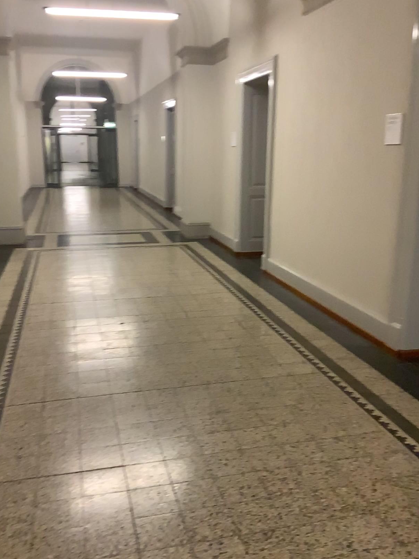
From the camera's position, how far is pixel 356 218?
15.3 feet

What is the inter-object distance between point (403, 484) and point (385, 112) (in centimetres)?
278

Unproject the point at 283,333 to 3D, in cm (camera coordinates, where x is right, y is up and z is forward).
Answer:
(62, -45, 461)

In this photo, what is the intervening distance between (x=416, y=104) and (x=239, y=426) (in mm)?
2467

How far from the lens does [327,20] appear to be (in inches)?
195

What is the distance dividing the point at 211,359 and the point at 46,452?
5.03 feet

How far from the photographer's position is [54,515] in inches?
91.2

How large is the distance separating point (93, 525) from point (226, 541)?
0.54m

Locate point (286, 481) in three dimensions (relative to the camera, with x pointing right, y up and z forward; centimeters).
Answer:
(36, -94, 258)

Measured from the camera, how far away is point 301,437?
2970 millimetres

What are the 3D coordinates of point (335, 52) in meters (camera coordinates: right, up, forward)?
(1.12, 2.01, 4.85)

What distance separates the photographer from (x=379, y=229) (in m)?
4.38

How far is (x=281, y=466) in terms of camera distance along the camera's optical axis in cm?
271

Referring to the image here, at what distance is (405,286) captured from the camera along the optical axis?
3952mm

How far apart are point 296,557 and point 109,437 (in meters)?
1.22

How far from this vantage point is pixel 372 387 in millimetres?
3564

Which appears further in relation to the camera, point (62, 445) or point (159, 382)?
point (159, 382)

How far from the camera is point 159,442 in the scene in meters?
2.90

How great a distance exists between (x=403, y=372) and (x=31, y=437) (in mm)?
2444
